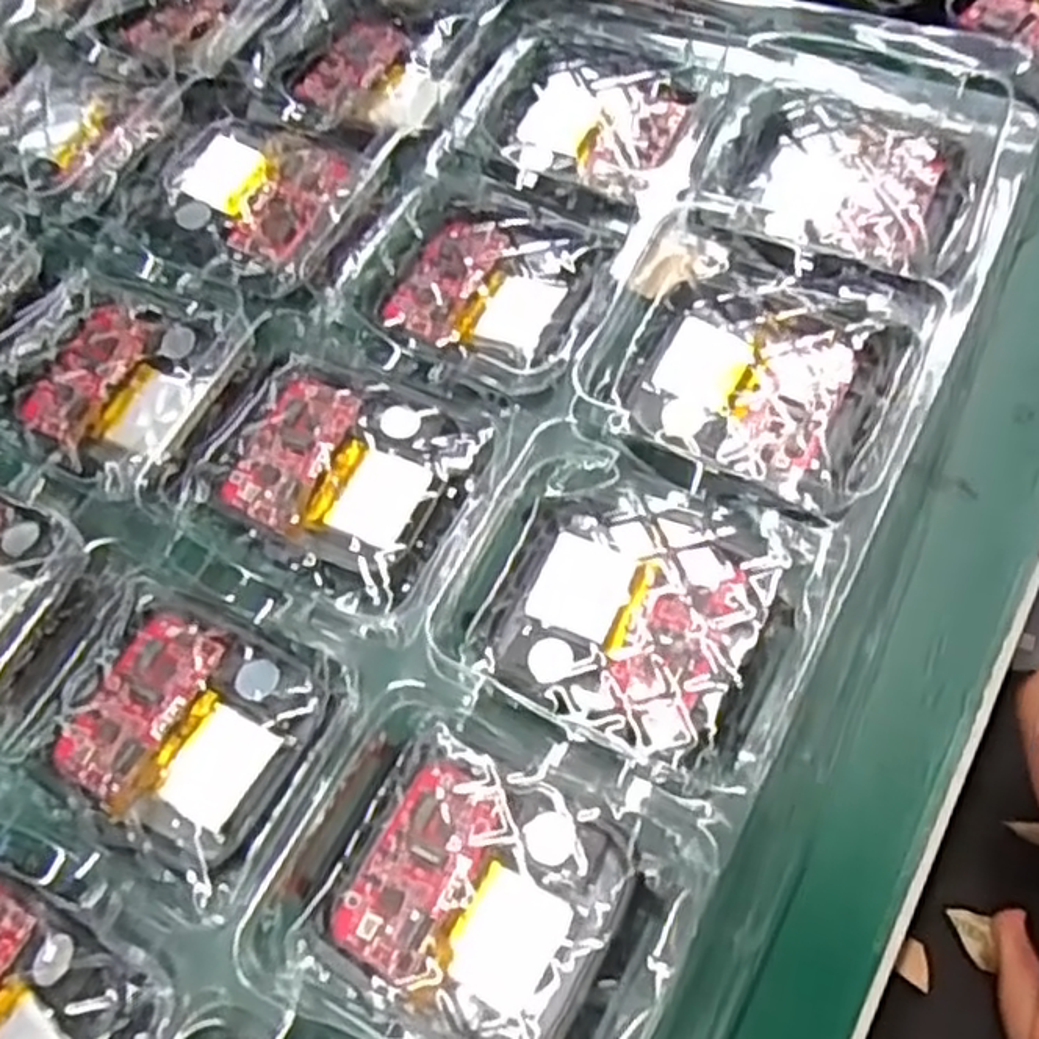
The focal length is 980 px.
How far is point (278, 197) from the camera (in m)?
0.20
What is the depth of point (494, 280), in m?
0.19
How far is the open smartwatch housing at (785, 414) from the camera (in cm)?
17.4
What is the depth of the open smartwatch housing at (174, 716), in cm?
16.0
